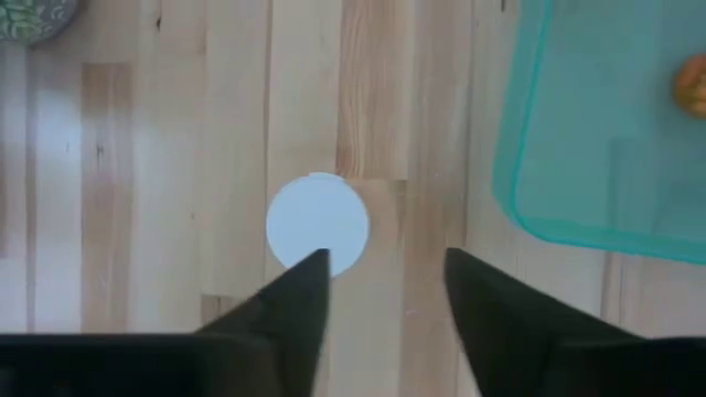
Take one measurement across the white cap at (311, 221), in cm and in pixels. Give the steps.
Physical size ≈ 4.5 cm
Edge pixels: (268, 213), (368, 232)
Size in pixels = sqrt((368 - 268)^2 + (232 - 213)^2) = 102 px
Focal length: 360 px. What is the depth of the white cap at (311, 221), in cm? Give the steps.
Distance = focal length * physical size / size in pixels = 360 * 4.5 / 102 = 15.9 cm
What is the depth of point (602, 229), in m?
0.21
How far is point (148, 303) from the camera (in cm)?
24.5
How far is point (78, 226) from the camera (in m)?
0.25
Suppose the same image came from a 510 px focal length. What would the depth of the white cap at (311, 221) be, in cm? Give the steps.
Distance = focal length * physical size / size in pixels = 510 * 4.5 / 102 = 22.5 cm
